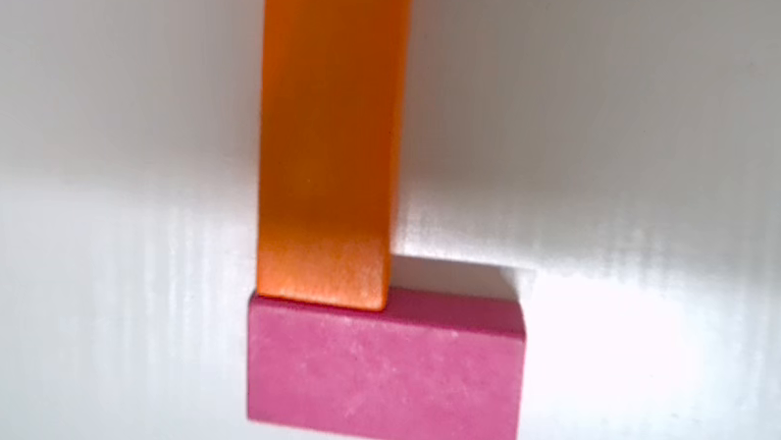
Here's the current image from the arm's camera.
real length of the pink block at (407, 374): 6 cm
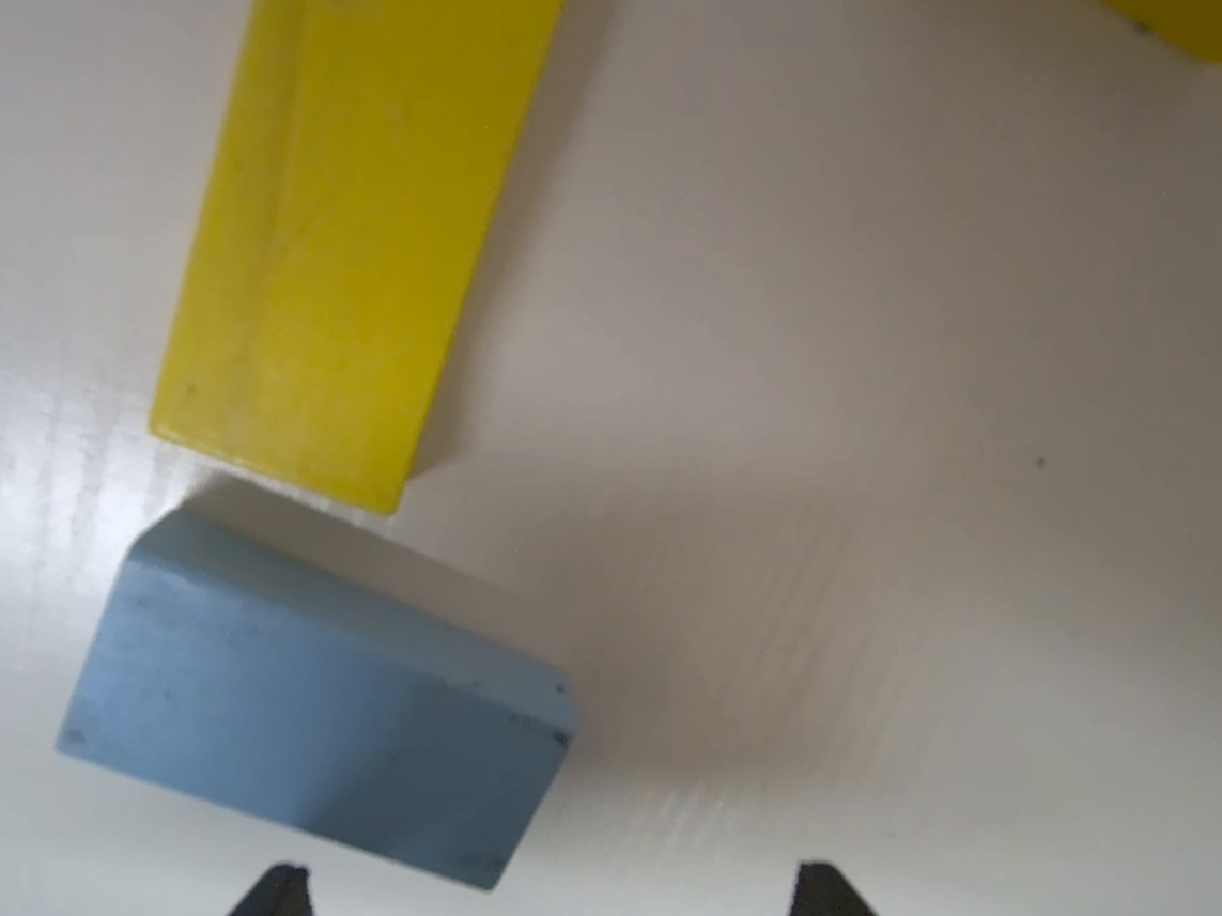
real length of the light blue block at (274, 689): 6 cm
